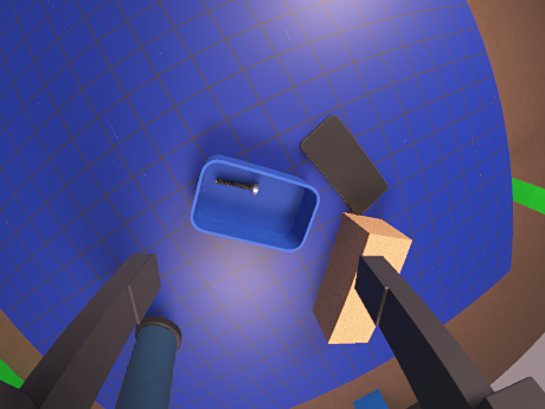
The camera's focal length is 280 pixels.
how much farther is the spot at pixel (500, 53) compared to the box at (340, 275)
91.0 centimeters
how much farther is the bin at (254, 213) compared to the spot at pixel (364, 250)
5.5 centimeters
I need to know if the phone at (344, 164) is closer than 17 centimeters to the camera.
nope
Find the real distance, not the image one, between the bolt at (239, 185) and the spot at pixel (500, 53).
222.8 centimeters
Guess how far the bolt at (239, 185) is from the lens.
38.7 centimeters
I'm trying to figure out if the spot at pixel (179, 208) or the spot at pixel (462, 176) is closer to the camera. Which?
the spot at pixel (179, 208)
